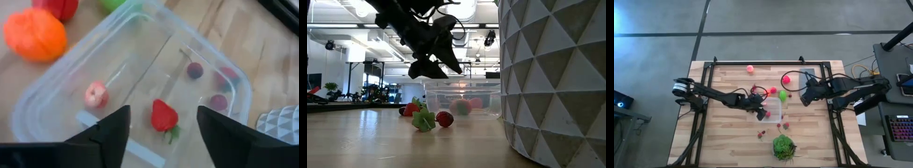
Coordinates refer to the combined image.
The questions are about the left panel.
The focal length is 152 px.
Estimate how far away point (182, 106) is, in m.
0.213
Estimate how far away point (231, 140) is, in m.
0.068
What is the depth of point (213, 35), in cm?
28.7
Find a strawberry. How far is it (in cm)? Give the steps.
Pixel: (164, 116)
Edge pixels: (155, 129), (174, 111)
Span in the image = √((174 - 155)² + (129 - 111)²) = 26 px
True span ≈ 2.9 cm
Depth = focal length · true span / span in the image = 152 · 2.9 / 26 = 17.0 cm
